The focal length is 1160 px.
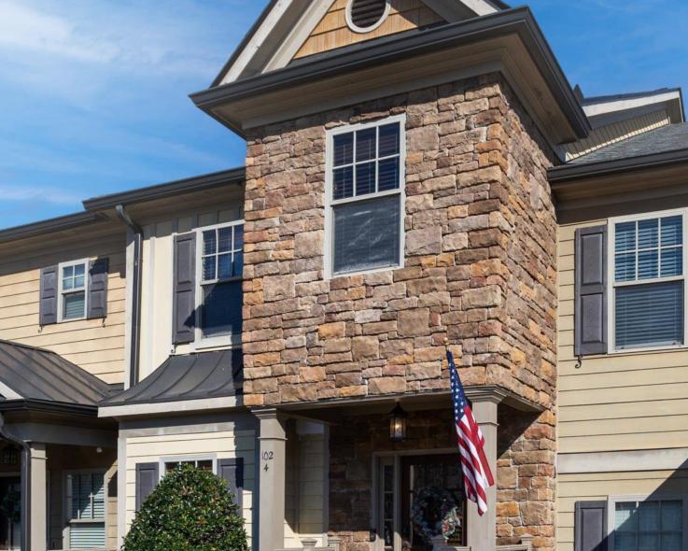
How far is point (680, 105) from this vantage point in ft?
62.4

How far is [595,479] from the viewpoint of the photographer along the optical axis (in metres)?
12.9

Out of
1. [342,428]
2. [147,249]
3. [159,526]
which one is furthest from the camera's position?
[147,249]

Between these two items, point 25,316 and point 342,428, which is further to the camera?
point 25,316

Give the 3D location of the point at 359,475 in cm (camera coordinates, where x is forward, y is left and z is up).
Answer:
(1382, -19, -240)

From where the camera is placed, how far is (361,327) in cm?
1221

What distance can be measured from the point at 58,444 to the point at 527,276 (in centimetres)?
697

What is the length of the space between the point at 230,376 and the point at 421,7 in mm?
5057

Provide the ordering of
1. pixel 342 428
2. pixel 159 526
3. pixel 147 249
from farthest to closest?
pixel 147 249 → pixel 342 428 → pixel 159 526

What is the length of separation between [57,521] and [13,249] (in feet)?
14.4

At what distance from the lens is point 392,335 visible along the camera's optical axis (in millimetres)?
12000

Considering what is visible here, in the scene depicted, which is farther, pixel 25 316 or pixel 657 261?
pixel 25 316

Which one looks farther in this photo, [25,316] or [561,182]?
[25,316]

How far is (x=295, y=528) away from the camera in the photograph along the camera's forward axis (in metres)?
13.9

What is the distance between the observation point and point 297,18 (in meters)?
13.4

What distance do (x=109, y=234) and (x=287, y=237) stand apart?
5209mm

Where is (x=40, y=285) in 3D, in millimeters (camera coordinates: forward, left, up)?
(18011, 4707, -154)

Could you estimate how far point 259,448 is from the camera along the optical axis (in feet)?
43.4

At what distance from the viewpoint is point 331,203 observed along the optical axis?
12.7 meters

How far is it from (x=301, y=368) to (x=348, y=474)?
198cm

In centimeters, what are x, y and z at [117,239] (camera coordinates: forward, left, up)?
(1723, 336, 53)

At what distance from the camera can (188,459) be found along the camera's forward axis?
14.3 m

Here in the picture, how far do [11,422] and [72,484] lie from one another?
6.47 feet
